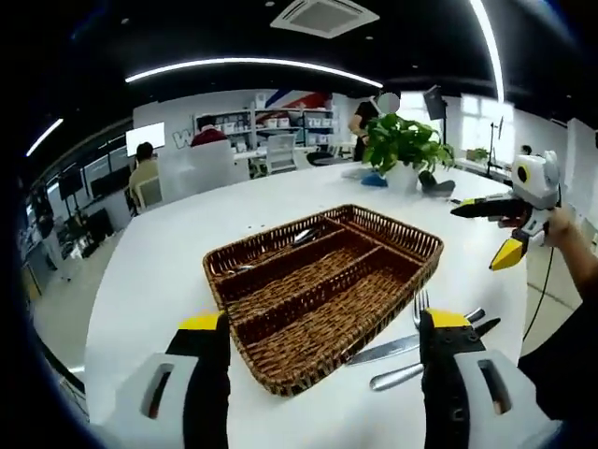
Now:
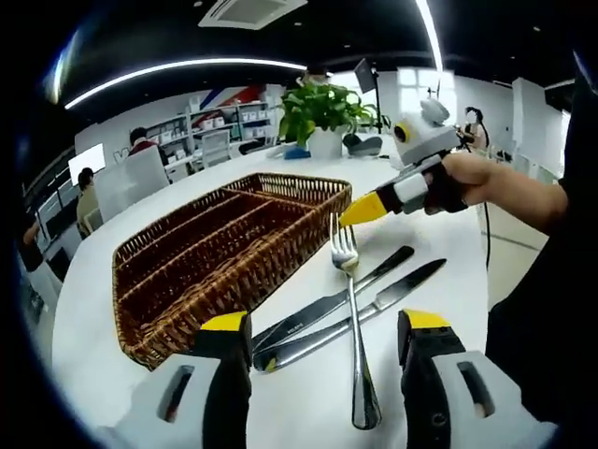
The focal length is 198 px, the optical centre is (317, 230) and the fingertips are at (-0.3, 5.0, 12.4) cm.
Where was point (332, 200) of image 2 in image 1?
[432, 258]
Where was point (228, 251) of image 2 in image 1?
[341, 287]
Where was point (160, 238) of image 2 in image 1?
[268, 261]
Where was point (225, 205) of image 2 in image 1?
[330, 237]
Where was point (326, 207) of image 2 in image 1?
[428, 264]
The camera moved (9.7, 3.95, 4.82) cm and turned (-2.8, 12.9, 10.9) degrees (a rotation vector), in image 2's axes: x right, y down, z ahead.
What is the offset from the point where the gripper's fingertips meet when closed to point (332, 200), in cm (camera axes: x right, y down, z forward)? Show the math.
Match in image 1: (432, 258)
Lens distortion: too large to triangulate
Depth ≈ 24.4 cm
Right of the camera = (x − centre x) × depth ÷ focal length = (332 − 317) × 24.4 ÷ 198 = 1.8 cm
Down from the camera = (y − centre y) × depth ÷ focal length = (200 − 230) × 24.4 ÷ 198 = -3.7 cm
Offset = (right, down, depth) − fingertips = (1.8, -3.7, 24.4) − (-0.3, 5.0, 12.4) = (2.1, -8.7, 12.0) cm
Is that point where the fingertips would close? no
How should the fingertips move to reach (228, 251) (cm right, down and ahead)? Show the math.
Match in image 1: (341, 287)
Lens distortion: too large to triangulate
Depth ≈ 22.7 cm
Right of the camera ≈ -11.1 cm
Down from the camera ≈ 2.6 cm
Offset = (right, down, depth) − fingertips = (-11.1, 2.6, 22.7) − (-0.3, 5.0, 12.4) = (-10.8, -2.4, 10.3) cm
Is that point where the fingertips would close? no
